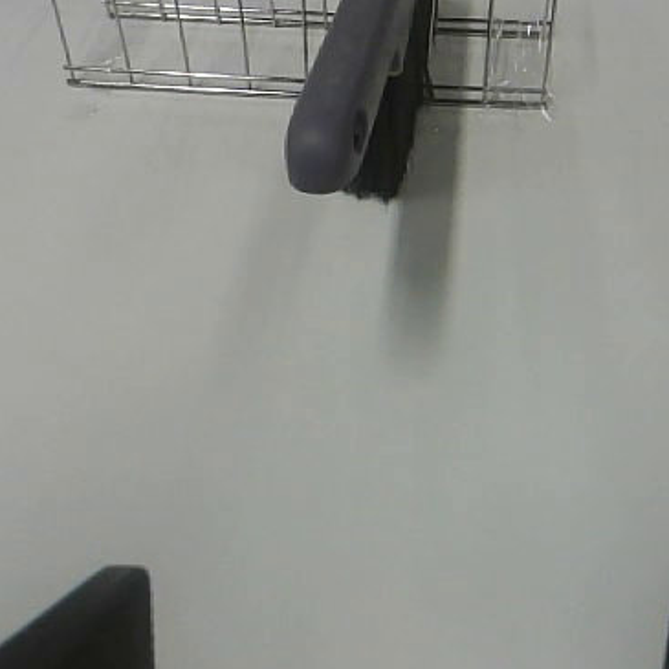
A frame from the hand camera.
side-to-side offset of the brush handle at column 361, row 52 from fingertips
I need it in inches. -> 0.5 in to the left
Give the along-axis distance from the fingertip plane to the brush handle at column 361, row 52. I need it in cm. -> 29.6 cm
